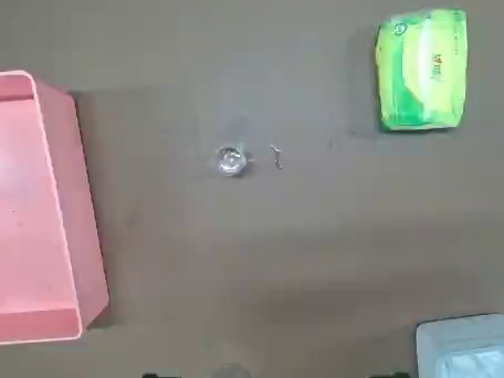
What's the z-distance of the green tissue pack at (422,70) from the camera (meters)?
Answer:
0.51
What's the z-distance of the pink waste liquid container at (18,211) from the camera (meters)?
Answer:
0.60
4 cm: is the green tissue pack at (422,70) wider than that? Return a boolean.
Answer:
true
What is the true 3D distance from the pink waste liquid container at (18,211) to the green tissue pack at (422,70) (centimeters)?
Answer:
58
